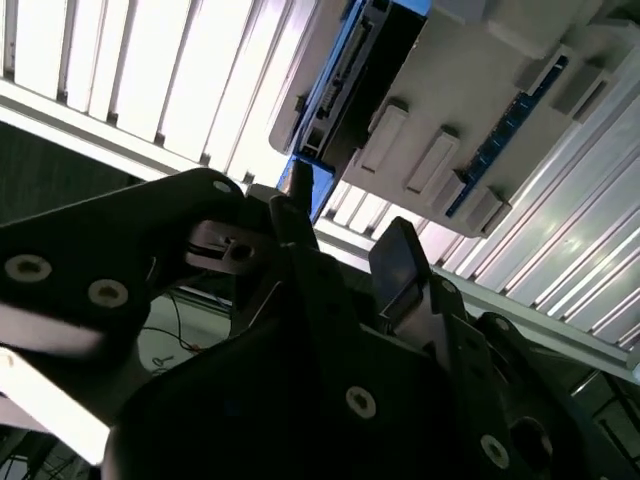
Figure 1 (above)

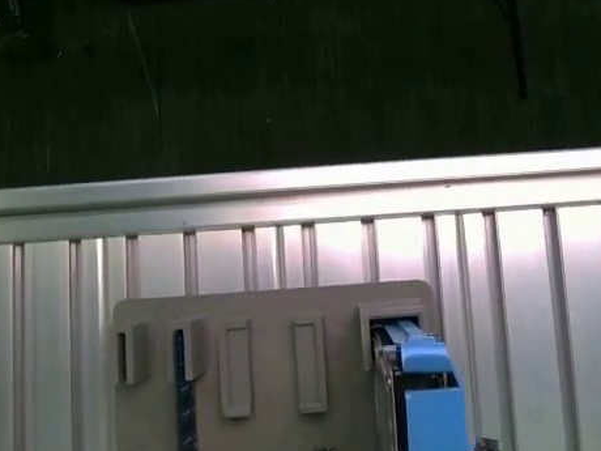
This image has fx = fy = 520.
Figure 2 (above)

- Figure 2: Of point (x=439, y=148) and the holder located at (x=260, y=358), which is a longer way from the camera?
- Point (x=439, y=148).
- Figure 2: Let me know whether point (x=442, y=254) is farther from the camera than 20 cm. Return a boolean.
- True
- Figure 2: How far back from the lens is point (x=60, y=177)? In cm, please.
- About 117 cm.
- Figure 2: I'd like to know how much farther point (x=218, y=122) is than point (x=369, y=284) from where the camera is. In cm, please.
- About 81 cm.
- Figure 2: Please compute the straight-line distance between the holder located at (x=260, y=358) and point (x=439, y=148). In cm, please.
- About 84 cm.
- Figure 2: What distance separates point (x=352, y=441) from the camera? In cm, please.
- About 32 cm.
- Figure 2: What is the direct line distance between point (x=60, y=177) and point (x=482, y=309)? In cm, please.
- About 107 cm.
